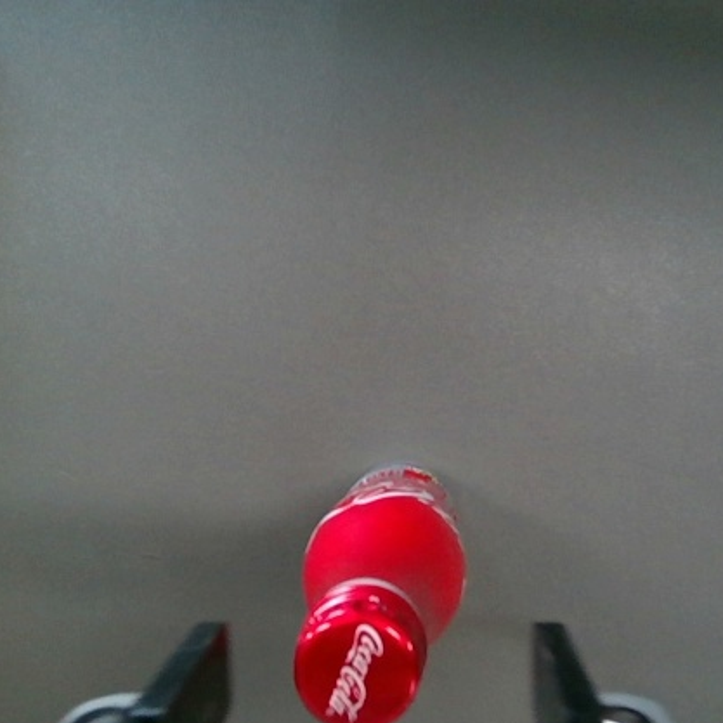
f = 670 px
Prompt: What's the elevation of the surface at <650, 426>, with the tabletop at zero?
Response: 0.0 centimetres

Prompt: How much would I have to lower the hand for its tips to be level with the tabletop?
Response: 16.1 centimetres

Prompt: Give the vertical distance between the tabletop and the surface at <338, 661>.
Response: 17.6 centimetres

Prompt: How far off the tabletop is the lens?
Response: 31.5 centimetres

